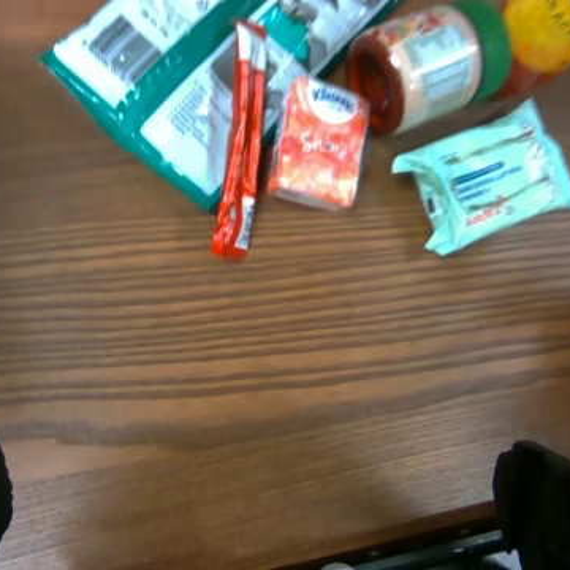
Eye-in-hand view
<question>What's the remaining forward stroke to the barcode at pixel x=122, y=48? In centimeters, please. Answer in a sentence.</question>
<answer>Depth-wise, along the approach, the barcode at pixel x=122, y=48 lies in front of the fingers by 27.9 centimeters.</answer>
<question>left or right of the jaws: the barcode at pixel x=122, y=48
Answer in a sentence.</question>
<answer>Measured against the claw, the barcode at pixel x=122, y=48 lies left.</answer>
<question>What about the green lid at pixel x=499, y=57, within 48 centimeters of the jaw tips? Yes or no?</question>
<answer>yes</answer>
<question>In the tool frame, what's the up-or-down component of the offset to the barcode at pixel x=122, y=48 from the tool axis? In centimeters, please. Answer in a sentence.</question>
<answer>Seen from the wrist camera, the barcode at pixel x=122, y=48 sits off the gripper axis vertically, at 6.5 centimeters up.</answer>
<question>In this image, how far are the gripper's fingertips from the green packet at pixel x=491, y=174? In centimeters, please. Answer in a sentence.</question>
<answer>The green packet at pixel x=491, y=174 is located 31.7 centimeters from the end effector's fingertips.</answer>
